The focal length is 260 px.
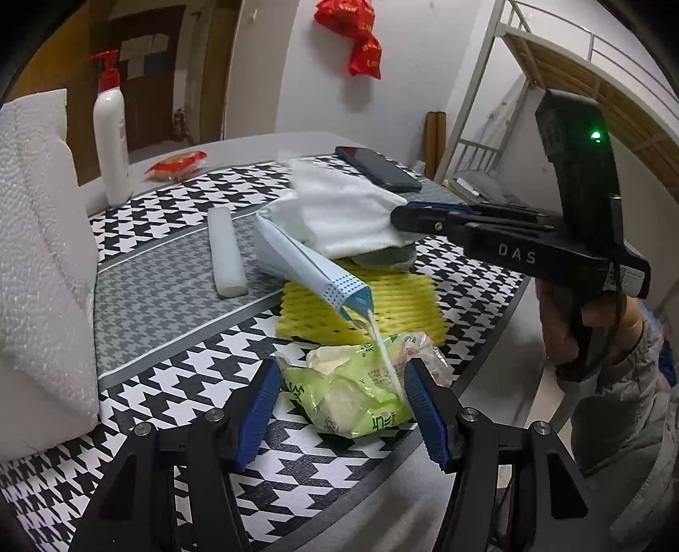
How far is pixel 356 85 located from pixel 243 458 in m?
1.66

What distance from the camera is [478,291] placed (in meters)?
0.21

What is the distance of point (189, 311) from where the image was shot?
13.7 cm

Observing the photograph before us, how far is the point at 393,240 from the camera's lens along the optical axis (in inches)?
5.85

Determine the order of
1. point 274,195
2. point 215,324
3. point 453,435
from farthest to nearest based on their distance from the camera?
point 274,195
point 215,324
point 453,435

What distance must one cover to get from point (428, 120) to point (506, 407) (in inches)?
89.03

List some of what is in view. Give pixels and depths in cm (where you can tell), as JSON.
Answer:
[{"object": "crumpled green plastic packet", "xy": [352, 391], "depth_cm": 9.6}, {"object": "blue face mask", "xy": [306, 263], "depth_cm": 12.1}, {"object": "white foam stick", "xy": [225, 251], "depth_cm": 16.7}, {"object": "towel", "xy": [340, 212], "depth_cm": 13.3}, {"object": "yellow foam net", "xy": [391, 306]}]

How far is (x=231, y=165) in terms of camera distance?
0.943 ft

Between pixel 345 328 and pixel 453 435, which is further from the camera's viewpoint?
pixel 345 328

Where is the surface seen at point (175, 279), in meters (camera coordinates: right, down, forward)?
(-0.112, -0.011, 0.151)

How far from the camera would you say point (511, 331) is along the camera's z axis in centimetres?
18.3

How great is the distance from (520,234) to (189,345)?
16.9 cm

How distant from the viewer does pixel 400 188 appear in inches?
12.59

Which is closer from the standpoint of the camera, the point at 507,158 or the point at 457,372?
the point at 457,372

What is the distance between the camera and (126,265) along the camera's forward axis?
5.81 inches

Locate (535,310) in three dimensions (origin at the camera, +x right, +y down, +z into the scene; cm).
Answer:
(19.8, 1.5, 21.3)

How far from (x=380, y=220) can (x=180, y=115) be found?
371.0 centimetres

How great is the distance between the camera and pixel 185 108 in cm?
219.9
